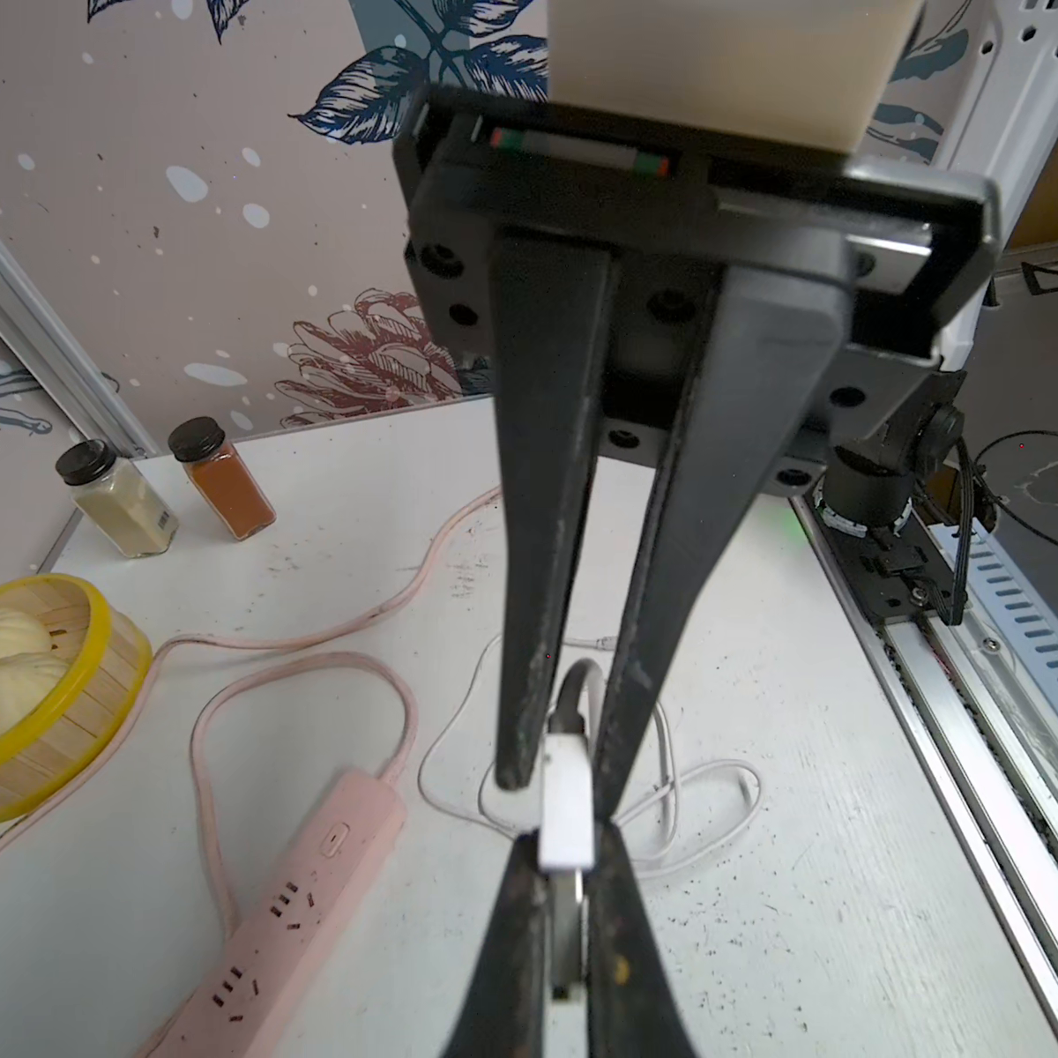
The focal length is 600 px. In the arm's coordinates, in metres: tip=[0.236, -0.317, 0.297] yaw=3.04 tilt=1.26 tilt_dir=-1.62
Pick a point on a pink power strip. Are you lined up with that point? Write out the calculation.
Pink power strip: pixel (237, 1011)
Spot straight below the gripper: (555, 853)
Offset right in the picture ≈ -0.208 m
Offset up in the picture ≈ 0.018 m, ignoring height (the point only appears below the landing spot because of the viewpoint)
Picture right, in the arm's axes = (cos(yaw), sin(yaw)) = (cos(3.04), sin(3.04)) = (-0.995, 0.101)
Picture up, in the arm's axes = (-sin(yaw), cos(yaw)) = (-0.101, -0.995)
Move = offset right * picture right + offset up * picture up = -0.208 * (-0.995, 0.101) + 0.018 * (-0.101, -0.995) = (0.205, -0.039) m
New position = tip + move = (0.236, -0.317) + (0.205, -0.039) = (0.441, -0.356) m
Length of the move = sqrt(0.205^2 + (-0.039)^2) = 0.209 m
Lined up (within 0.02 m)? 0.209 >= 0.02, so no
